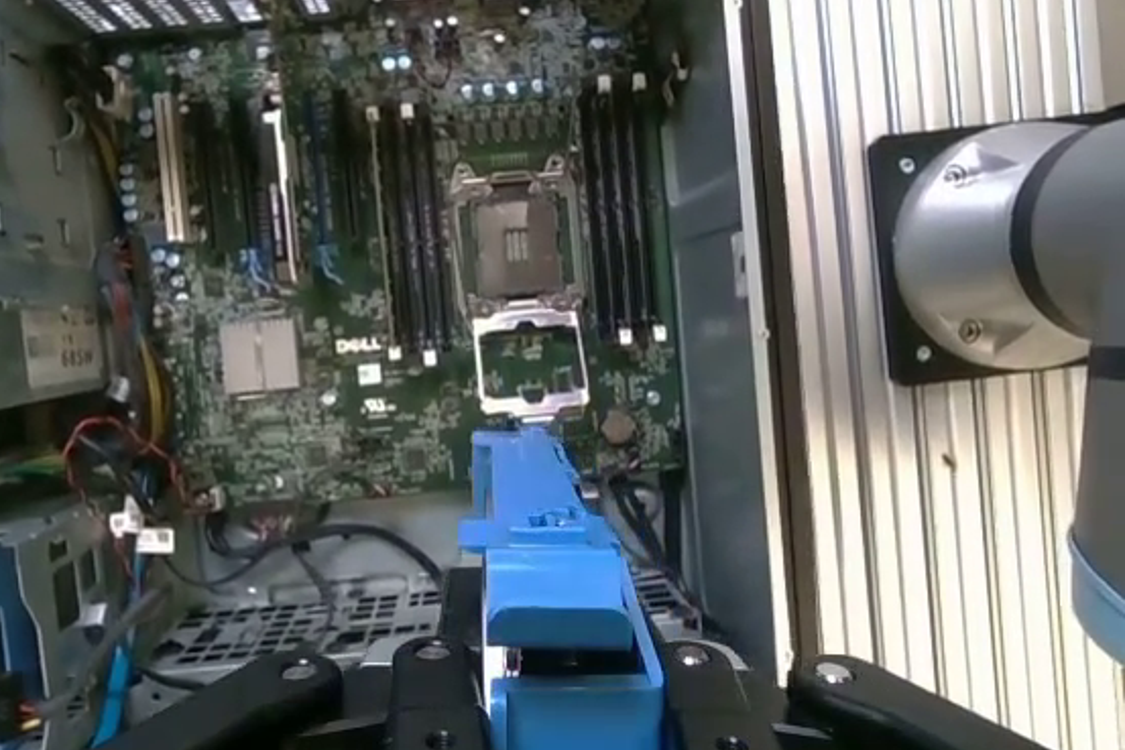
breadth of the green motherboard at (413, 242): 30.8cm.
the green motherboard at (413, 242) z distance from camera: 48.3cm.
